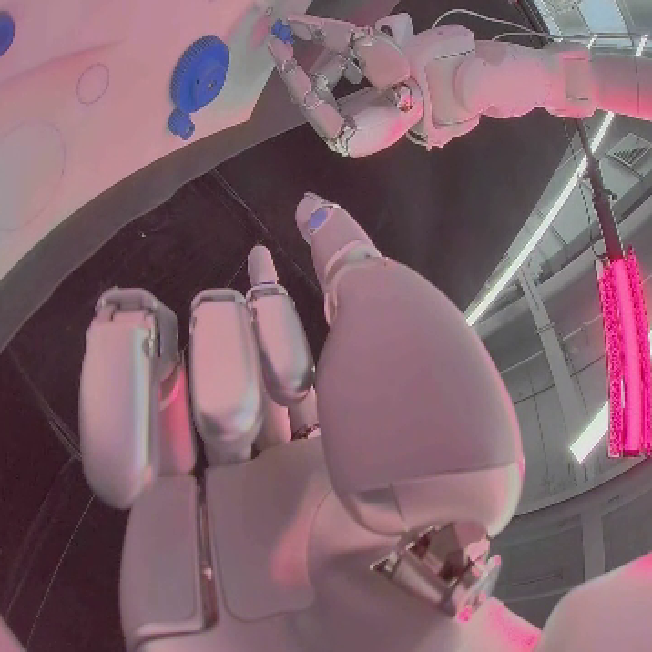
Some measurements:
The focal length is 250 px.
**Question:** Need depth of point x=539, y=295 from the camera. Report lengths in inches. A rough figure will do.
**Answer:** I'd say 80 in.

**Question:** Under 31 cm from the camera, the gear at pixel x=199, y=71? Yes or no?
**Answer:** Yes

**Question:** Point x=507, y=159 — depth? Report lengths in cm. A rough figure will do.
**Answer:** Approximately 73 cm.

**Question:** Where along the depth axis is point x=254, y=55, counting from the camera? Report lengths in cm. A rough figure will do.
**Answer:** 21 cm.

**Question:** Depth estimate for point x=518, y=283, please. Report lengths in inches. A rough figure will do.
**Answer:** Maybe 91 in.

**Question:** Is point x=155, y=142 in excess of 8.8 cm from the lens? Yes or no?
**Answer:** Yes

